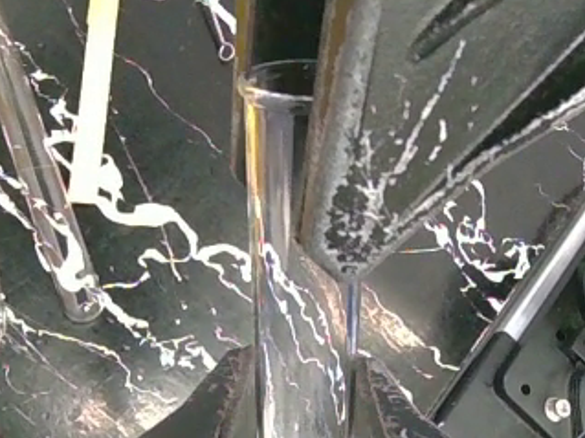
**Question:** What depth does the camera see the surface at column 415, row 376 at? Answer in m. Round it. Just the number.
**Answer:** 0.37

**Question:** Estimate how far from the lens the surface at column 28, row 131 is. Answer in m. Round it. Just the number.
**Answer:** 0.35

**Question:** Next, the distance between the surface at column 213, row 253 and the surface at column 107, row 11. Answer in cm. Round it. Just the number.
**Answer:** 13

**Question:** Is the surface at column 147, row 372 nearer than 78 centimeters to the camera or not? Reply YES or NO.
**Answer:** YES.

